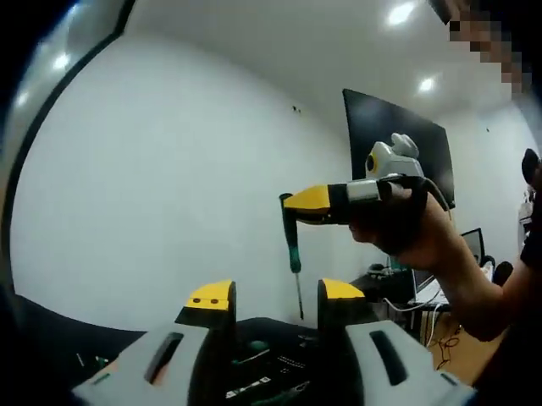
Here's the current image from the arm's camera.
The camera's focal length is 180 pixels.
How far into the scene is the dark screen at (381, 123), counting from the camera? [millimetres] The depth is 442 millimetres.
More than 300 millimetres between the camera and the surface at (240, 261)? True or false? True.
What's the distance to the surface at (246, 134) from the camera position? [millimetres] 984 millimetres, roughly.
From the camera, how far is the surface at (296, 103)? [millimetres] The depth is 1519 millimetres.
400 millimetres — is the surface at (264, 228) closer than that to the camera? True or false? False.
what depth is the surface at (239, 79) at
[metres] About 1.065 metres from the camera.
